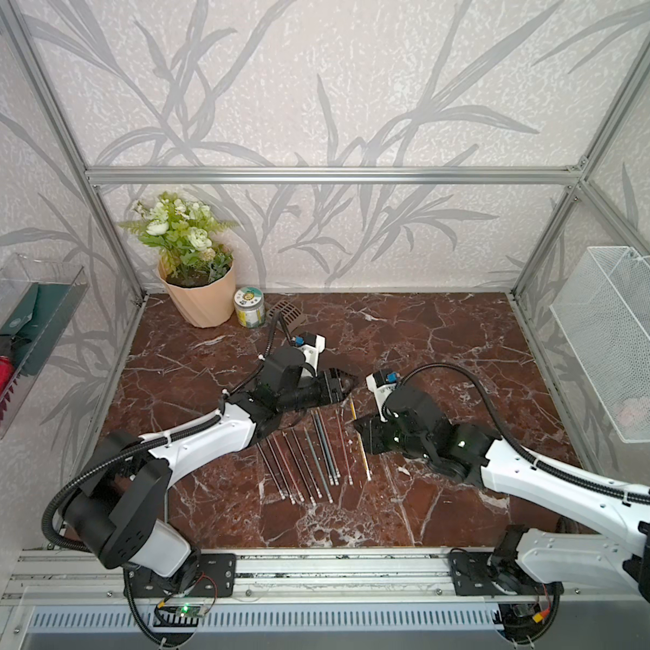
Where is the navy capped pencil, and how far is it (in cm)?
(331, 480), 86.2 cm
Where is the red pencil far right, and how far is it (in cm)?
(340, 424), 94.8 cm
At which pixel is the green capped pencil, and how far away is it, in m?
(319, 419), 0.953 m
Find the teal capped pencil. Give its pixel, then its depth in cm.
(312, 447), 91.1 cm
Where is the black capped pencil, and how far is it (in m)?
(299, 468), 0.880 m
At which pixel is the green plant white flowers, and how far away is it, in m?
(190, 253), 0.998 m
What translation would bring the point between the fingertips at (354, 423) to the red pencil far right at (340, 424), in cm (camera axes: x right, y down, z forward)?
-1.8, 3.8, 14.5
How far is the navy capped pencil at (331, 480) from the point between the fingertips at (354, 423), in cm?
15.7
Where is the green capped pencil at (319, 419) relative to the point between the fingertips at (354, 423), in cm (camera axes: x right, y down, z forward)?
-6.7, 2.8, 15.0
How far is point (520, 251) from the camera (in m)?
1.16
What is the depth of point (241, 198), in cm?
103.2
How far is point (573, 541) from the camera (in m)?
0.57
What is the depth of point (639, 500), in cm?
44.0
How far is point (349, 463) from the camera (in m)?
0.89
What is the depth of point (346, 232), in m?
1.12
